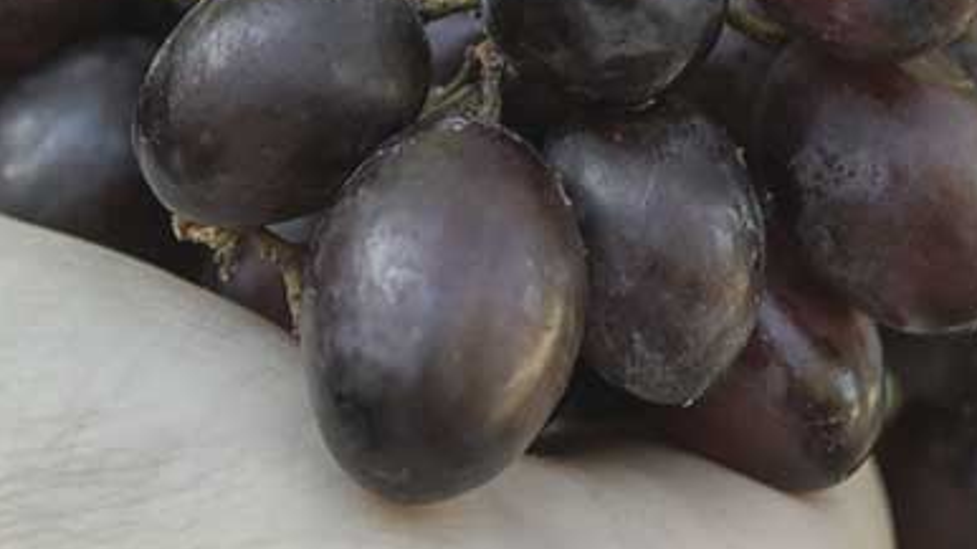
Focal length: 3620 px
Would you mind estimating how wide the dark purple grape at <441, 312> is? Roughly is fine.
Answer:
18 millimeters
Find the depth of the dark purple grape at <441, 312>. Roughly is fine.
Answer:
236 millimeters
